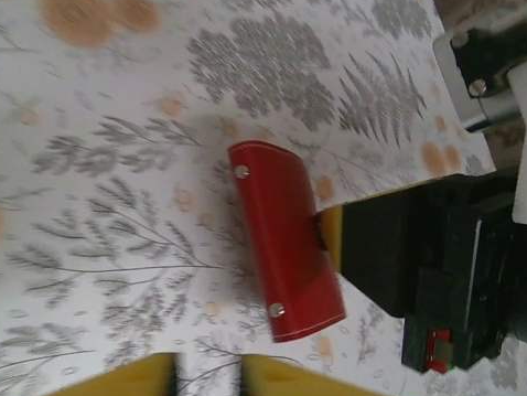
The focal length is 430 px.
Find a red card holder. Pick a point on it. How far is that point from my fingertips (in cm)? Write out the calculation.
Where the fingertips would meet: at (209, 373), depth ≈ 9.4 cm
Red card holder: at (297, 273), depth ≈ 22.3 cm
Forward = object depth − fingertip depth = 22.3 − 9.4 = 12.9 cm
Right of the fingertips ≈ 4.8 cm
Down from the fingertips ≈ -0.5 cm
Total distance = √(forward² + right² + down²) = √(12.9² + 4.8² + (-0.5)²) = 13.8 cm
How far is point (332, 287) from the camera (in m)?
0.24
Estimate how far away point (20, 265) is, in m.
0.21
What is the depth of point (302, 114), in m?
0.34
